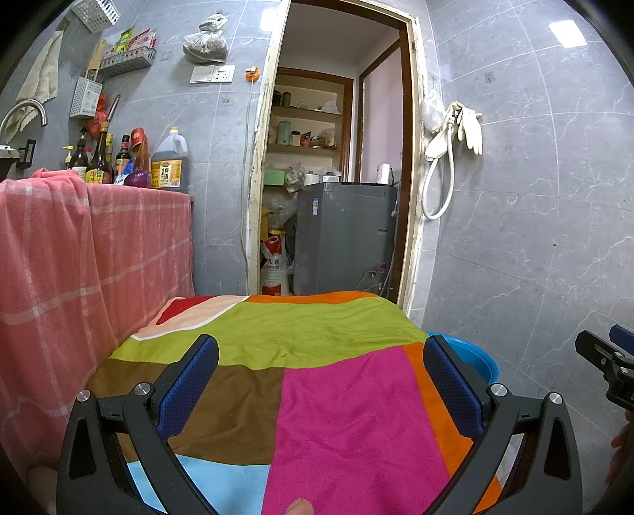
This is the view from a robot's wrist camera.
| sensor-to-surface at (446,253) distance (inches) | 39.7 |
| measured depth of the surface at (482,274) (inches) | 31.4 |
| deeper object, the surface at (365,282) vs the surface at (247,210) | surface at (365,282) |
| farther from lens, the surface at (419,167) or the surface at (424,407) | surface at (419,167) |
